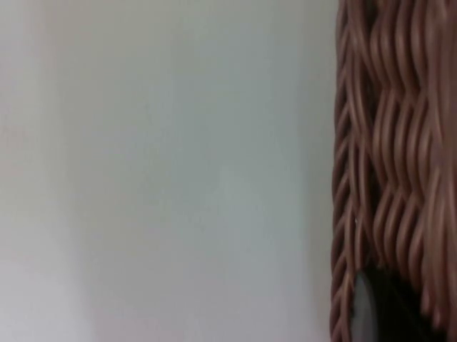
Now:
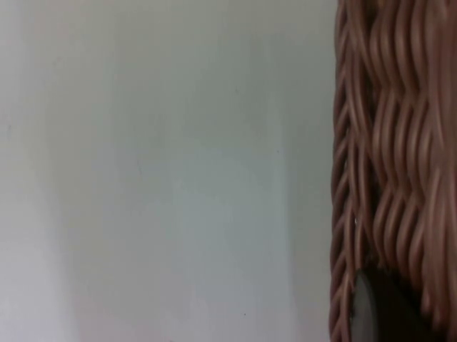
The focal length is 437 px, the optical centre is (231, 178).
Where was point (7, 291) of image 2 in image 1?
[48, 228]
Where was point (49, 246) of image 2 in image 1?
[78, 194]
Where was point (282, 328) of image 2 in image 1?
[279, 276]
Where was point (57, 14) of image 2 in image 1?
[79, 19]
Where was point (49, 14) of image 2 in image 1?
[73, 19]
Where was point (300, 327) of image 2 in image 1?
[296, 276]
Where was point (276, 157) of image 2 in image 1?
[260, 124]
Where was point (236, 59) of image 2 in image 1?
[218, 45]
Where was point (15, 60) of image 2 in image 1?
[50, 54]
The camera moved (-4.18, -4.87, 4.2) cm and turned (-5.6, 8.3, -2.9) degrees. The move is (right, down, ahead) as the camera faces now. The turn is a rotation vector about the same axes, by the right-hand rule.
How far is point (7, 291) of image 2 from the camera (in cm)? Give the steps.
In image 1: (48, 228)
Lens distortion: small
With the camera's turn undone = (48, 228) rotated by (5.6, -8.3, 2.9) degrees = (-32, 176)
Disparity in y = 176 − 291 = -115 px
Pixels from centre = 176 − 178 = -2 px
Depth = (focal length × move down − pixels from centre × move ahead) / disparity = (437 × (-4.87) − (-2) × 4.2) / (-115) = (-2128.19 − (-8.4)) / (-115) = -2119.79 / (-115) = 18.4 cm
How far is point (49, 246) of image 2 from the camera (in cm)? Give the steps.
In image 1: (78, 194)
Lens distortion: small
With the camera's turn undone = (78, 194) rotated by (5.6, -8.3, 2.9) degrees = (3, 141)
Disparity in y = 141 − 246 = -105 px
Pixels from centre = 141 − 178 = -37 px
Depth = (focal length × move down − pixels from centre × move ahead) / disparity = (437 × (-4.87) − (-37) × 4.2) / (-105) = (-2128.19 − (-155.4)) / (-105) = -1972.79 / (-105) = 18.8 cm
